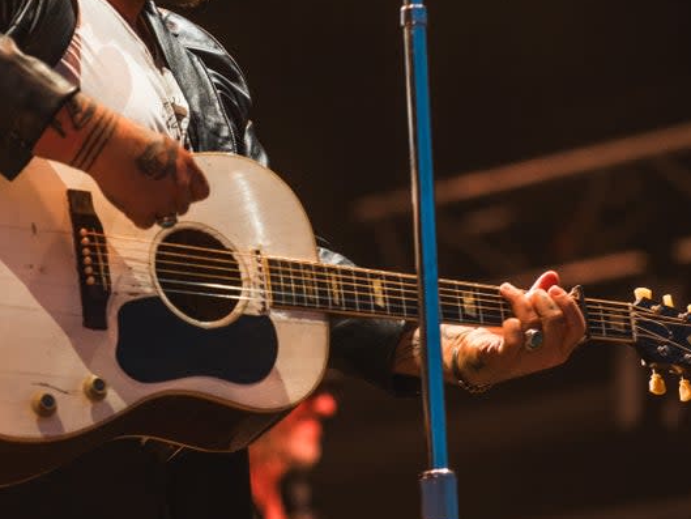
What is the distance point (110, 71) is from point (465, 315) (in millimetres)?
826

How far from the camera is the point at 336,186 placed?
9.52 m

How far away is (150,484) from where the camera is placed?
2951mm

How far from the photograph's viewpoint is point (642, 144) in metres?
8.90

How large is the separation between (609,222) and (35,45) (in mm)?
6722

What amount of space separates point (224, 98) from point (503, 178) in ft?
18.9

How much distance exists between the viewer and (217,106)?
3.39 m

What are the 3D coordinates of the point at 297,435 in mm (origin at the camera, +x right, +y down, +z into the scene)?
(-184, 665, 6594)

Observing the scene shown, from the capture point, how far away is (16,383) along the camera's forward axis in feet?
8.80

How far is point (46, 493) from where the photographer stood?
2.80 m

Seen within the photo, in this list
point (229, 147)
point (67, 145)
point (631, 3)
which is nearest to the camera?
point (67, 145)

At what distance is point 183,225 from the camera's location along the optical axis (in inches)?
121

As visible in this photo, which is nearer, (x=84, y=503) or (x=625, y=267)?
(x=84, y=503)

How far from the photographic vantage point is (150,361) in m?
2.88

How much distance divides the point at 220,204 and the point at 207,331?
277mm

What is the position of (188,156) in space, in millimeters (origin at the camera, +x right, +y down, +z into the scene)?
(-262, -173, 2900)

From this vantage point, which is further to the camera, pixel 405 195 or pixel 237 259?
pixel 405 195

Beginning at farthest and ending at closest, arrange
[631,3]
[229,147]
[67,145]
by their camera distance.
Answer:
[631,3], [229,147], [67,145]

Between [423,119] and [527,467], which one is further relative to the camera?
[527,467]

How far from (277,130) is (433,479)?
22.2 feet

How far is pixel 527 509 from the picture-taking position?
9843 millimetres

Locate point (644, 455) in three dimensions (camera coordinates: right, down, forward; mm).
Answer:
(1603, 1054, 9608)

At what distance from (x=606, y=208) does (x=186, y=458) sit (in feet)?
21.6
